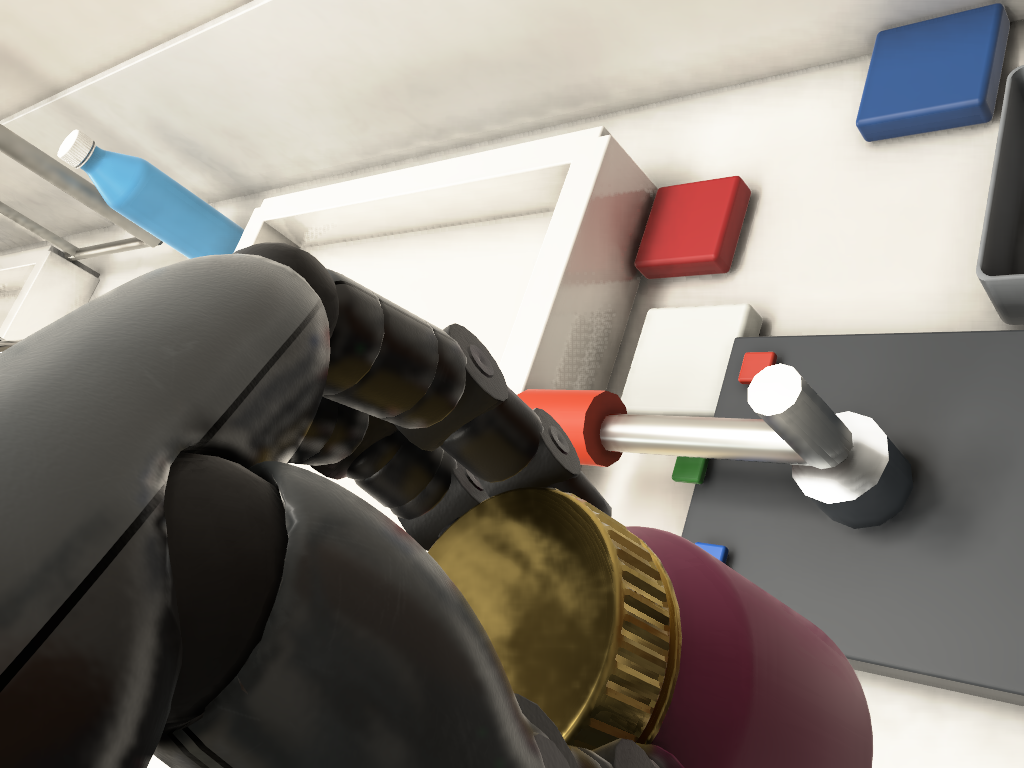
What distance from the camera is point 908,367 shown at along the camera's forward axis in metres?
0.514

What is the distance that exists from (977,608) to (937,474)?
0.229 feet

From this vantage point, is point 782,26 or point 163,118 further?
point 163,118

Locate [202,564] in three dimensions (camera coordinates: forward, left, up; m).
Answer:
(0.081, 0.026, -0.015)

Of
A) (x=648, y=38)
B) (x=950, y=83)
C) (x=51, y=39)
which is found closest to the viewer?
(x=950, y=83)

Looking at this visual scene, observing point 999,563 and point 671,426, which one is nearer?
point 999,563

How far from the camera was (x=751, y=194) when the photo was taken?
2.245 ft

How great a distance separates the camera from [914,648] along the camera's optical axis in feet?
1.468

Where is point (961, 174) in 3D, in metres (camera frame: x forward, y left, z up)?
(0.585, -0.273, 0.127)

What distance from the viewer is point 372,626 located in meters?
0.088

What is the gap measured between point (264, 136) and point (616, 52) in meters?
0.470

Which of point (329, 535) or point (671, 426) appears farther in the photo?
point (671, 426)

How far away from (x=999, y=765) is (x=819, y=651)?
0.995 feet

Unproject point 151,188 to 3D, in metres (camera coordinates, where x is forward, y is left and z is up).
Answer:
(1.058, 0.396, 0.215)

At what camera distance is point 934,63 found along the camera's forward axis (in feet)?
1.995

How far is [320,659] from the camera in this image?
0.277 ft

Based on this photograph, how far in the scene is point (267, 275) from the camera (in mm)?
121

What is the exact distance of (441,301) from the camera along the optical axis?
804 mm

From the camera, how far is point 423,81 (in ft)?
2.865

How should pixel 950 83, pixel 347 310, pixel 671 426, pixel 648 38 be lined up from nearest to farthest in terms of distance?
pixel 347 310 < pixel 671 426 < pixel 950 83 < pixel 648 38

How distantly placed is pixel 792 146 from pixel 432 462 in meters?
0.563

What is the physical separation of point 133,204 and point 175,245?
71mm

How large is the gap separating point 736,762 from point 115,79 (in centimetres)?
108.1
